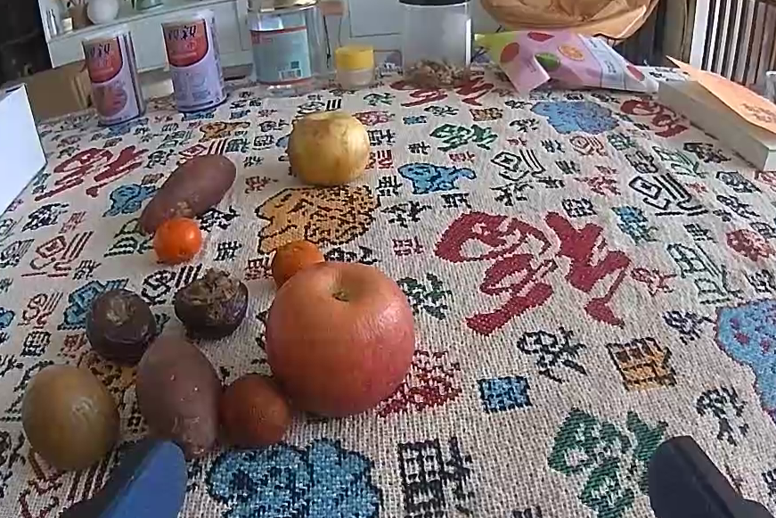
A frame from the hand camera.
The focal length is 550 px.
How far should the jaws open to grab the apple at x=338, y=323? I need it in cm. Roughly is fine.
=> 6 cm
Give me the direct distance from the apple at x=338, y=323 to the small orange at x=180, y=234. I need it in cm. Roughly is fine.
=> 18 cm
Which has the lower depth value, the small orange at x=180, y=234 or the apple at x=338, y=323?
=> the apple
